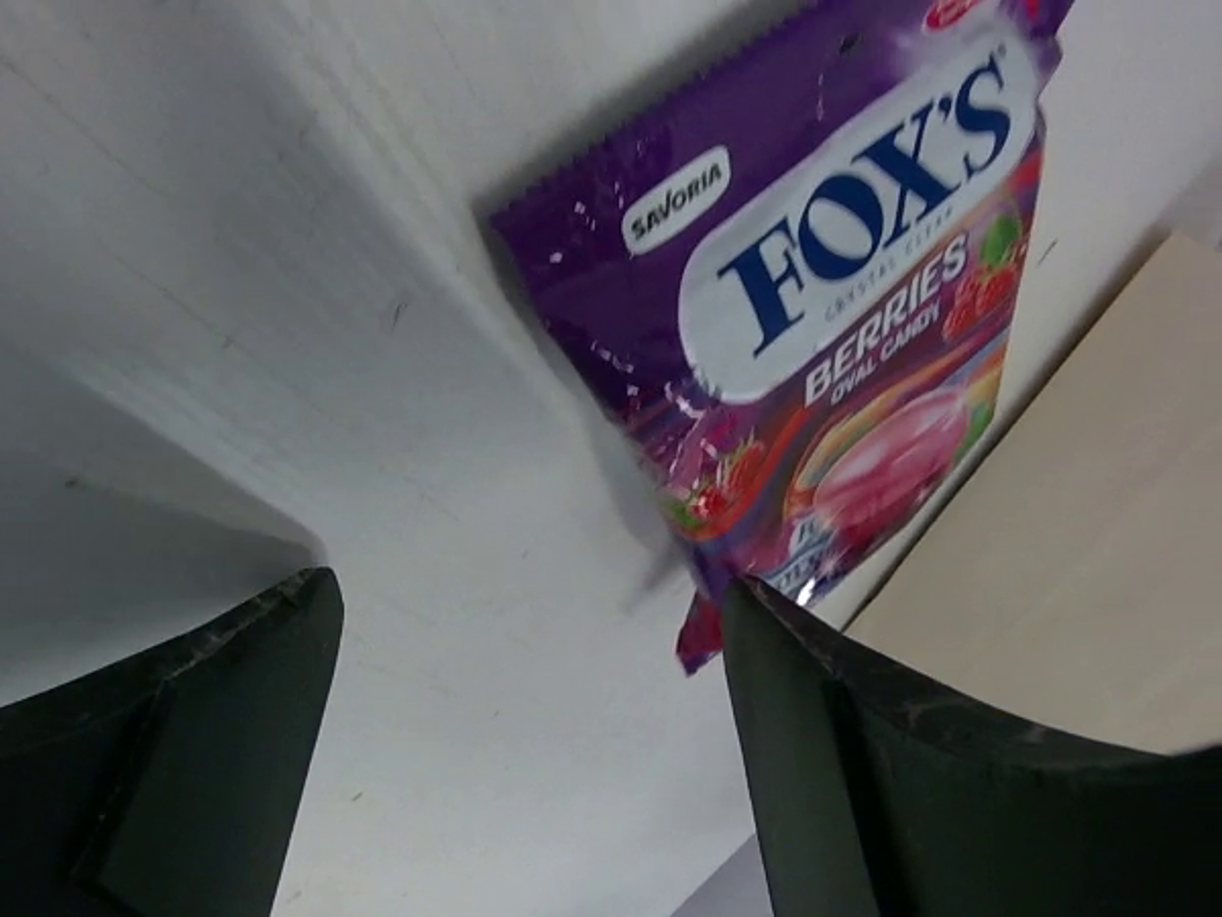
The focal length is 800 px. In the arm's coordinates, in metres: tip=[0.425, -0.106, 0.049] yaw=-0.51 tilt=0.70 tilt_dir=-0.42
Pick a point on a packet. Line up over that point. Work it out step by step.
Packet: at (776, 270)
Going straight down, the gripper lands at: (448, 508)
Offset right in the picture: about 0.065 m
Offset up in the picture: about 0.040 m
Picture right, in the arm's axes = (cos(yaw), sin(yaw)) = (cos(-0.51), sin(-0.51)) = (0.873, -0.488)
Picture up, in the arm's axes = (-sin(yaw), cos(yaw)) = (0.488, 0.873)
Move = offset right * picture right + offset up * picture up = 0.065 * (0.873, -0.488) + 0.040 * (0.488, 0.873) = (0.076, 0.003) m
New position = tip + move = (0.425, -0.106) + (0.076, 0.003) = (0.501, -0.103) m
Length of the move = sqrt(0.076^2 + 0.003^2) = 0.076 m
Lined up before the move (within 0.02 m)? 0.076 >= 0.02, so no
